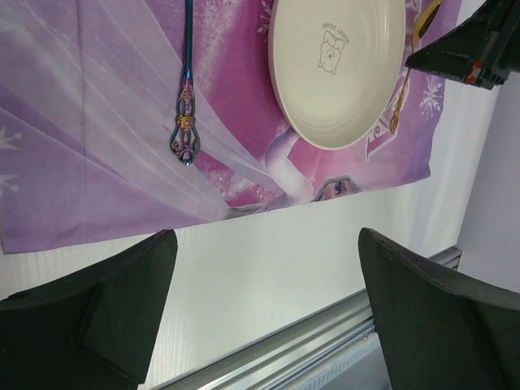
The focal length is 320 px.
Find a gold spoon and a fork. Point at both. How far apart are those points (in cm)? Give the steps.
Gold spoon: at (398, 106), depth ~ 43.8 cm
Fork: at (188, 122), depth ~ 24.8 cm
Offset across the image ~ 25.4 cm
Depth offset = 43.8 - 24.8 = 19.0 cm
Distance = sqrt(offset across the image**2 + depth offset**2) = sqrt(25.4**2 + 19.0**2) = 31.7 cm
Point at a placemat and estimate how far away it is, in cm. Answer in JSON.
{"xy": [98, 122], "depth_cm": 20.7}
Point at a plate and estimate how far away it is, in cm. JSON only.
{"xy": [337, 68], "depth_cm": 33.5}
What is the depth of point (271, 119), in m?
0.300
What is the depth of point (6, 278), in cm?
20.0
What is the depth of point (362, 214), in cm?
46.1
